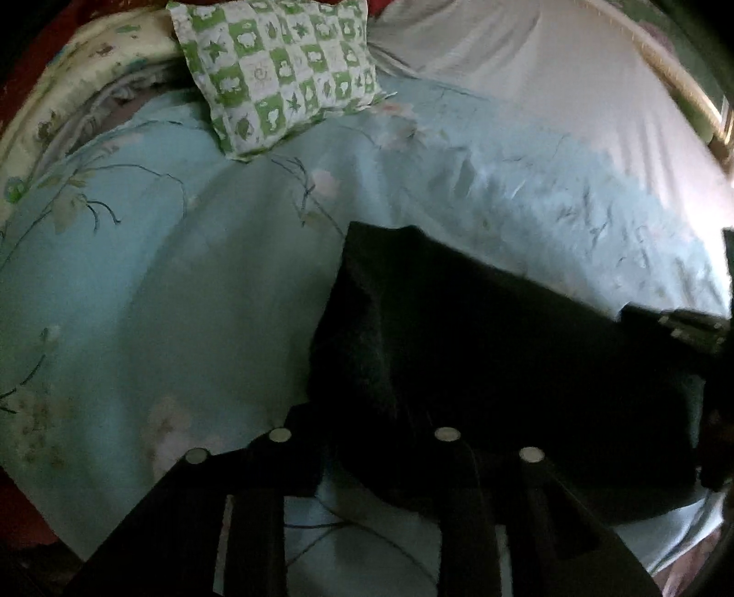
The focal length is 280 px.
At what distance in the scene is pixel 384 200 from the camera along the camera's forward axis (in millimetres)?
225

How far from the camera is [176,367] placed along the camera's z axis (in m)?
0.12

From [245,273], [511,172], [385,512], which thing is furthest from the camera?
[511,172]

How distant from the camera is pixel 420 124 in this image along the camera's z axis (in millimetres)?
358

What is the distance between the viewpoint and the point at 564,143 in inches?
15.39

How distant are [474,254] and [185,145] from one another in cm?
29.1

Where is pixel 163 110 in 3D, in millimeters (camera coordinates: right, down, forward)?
(-210, -207, 187)

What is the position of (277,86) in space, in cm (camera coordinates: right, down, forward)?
(-9.4, -24.6, 23.4)

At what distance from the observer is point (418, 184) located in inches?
9.94

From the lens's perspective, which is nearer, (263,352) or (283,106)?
(263,352)

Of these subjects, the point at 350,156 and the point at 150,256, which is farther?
the point at 350,156

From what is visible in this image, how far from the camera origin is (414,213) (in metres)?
0.22

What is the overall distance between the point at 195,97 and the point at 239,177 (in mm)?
162

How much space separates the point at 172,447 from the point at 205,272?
0.346 ft

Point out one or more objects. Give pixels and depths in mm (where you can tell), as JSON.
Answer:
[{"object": "pale blue floral bedsheet", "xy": [161, 299], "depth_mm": 143}, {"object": "cream floral quilt", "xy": [69, 83]}]

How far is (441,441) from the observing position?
2.90 inches

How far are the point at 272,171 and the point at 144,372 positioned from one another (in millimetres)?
182

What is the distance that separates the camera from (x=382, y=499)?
0.10m
